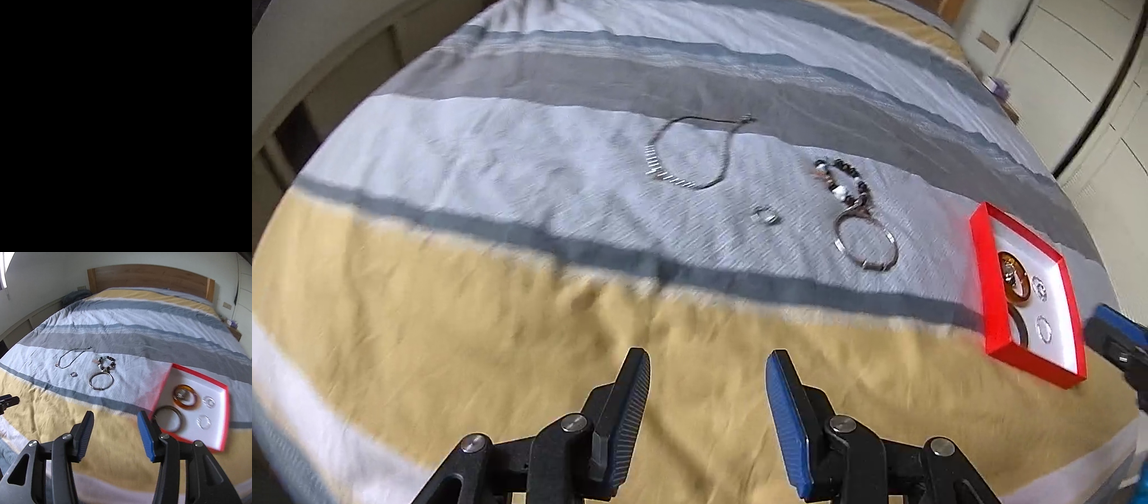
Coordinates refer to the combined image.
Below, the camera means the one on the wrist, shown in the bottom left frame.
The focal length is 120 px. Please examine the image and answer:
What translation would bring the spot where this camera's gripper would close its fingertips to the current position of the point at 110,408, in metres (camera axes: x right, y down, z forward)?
(-0.028, 0.032, 0.151)

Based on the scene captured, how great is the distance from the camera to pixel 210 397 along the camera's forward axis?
0.952ft

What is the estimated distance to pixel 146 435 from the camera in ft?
0.276

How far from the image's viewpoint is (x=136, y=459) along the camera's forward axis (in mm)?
197

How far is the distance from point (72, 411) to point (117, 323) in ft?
1.667

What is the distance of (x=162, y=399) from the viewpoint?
0.296 meters

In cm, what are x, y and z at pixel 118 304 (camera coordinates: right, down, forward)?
(-5.4, -67.6, 93.3)

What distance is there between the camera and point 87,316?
2.412ft

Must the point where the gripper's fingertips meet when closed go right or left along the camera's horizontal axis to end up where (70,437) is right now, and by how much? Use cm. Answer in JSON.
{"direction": "left", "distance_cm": 2.8}

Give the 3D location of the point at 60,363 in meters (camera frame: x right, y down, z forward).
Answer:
(-0.244, -0.057, 0.398)

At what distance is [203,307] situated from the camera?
94.0cm

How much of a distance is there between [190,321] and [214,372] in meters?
0.506

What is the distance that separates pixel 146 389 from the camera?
1.034 feet

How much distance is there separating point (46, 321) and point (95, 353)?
2.249 ft

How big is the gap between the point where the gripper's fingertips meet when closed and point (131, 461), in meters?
0.143

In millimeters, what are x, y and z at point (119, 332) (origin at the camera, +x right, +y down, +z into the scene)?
(-27, -214, 526)

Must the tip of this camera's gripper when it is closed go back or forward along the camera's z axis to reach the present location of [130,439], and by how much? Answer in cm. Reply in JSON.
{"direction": "forward", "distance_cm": 9.8}

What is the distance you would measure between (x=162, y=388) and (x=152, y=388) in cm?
3.8

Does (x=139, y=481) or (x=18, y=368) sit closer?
(x=139, y=481)

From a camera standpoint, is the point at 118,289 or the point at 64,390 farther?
the point at 118,289

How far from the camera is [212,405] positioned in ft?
0.896

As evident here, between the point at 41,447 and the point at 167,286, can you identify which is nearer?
the point at 41,447

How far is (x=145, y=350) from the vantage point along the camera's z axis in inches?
16.75

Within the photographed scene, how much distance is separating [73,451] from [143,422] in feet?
0.202

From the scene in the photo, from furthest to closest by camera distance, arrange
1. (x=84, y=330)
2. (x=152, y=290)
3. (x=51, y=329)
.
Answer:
(x=152, y=290) > (x=51, y=329) > (x=84, y=330)

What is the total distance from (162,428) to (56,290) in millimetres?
2116

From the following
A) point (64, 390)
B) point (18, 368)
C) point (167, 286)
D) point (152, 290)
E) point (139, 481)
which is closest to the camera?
point (139, 481)
